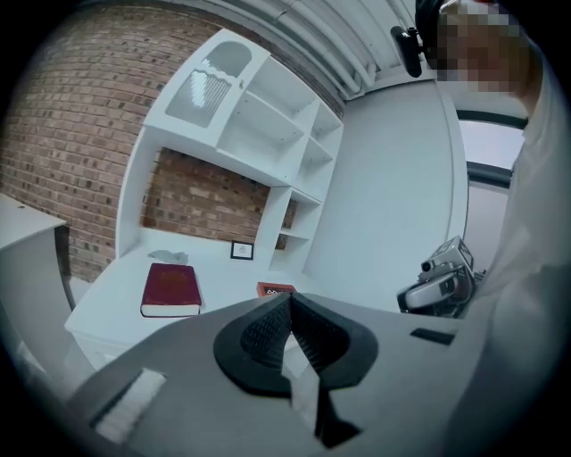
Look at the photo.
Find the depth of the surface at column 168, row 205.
0.610m
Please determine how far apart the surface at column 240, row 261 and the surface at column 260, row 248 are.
0.147m
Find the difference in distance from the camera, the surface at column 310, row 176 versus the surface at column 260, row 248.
0.166m
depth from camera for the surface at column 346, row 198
1.056m
